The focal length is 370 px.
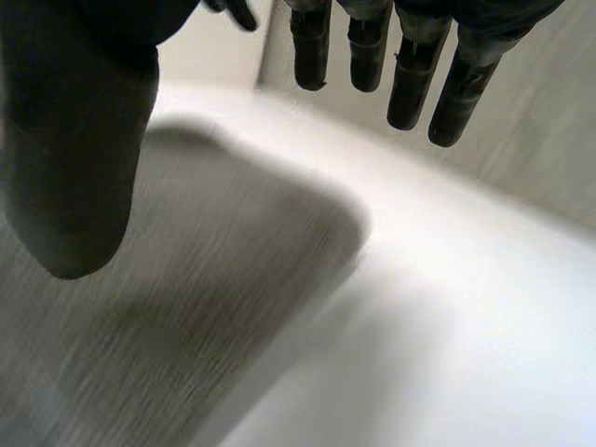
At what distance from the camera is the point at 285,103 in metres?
0.851

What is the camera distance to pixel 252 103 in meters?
0.786

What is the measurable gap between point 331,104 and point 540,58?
0.375 meters

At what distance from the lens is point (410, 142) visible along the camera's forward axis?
669 millimetres

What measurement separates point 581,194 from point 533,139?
0.332 feet

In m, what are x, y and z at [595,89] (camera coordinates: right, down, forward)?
(0.399, -0.173, 0.482)

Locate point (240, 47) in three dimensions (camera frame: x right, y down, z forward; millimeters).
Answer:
(-121, -389, 820)

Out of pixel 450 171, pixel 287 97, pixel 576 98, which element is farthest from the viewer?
pixel 287 97

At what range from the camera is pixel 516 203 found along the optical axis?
56.9cm

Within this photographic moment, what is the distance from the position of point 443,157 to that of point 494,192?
0.332 feet

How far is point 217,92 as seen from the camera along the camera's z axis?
2.641 ft

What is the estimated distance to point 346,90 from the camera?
29.07 inches

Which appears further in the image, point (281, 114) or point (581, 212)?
point (281, 114)

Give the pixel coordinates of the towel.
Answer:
(206, 270)

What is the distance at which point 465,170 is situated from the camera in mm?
612

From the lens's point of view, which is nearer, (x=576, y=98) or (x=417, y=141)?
(x=576, y=98)

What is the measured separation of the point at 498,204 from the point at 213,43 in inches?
24.96

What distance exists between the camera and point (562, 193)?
20.68 inches
